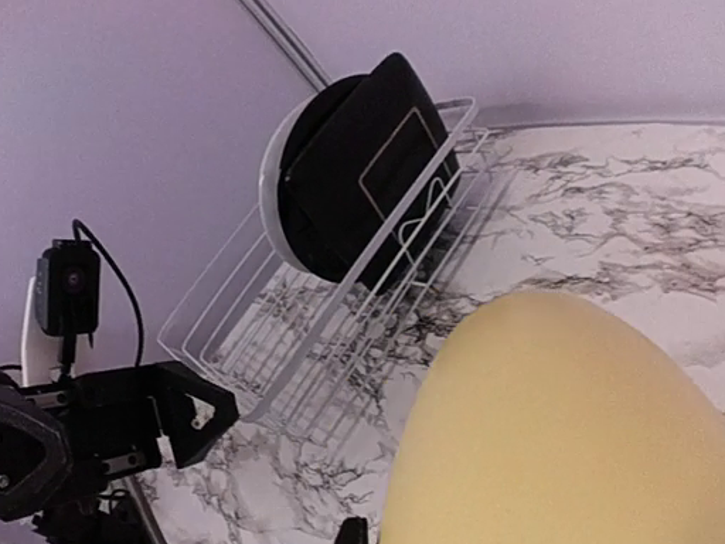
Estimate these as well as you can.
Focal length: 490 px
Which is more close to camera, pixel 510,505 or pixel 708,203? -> Pixel 510,505.
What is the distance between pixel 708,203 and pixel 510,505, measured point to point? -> 42.6 cm.
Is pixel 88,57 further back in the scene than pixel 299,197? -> Yes.
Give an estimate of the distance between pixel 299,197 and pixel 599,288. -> 26.9 cm.
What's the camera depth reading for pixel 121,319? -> 70.0 cm.
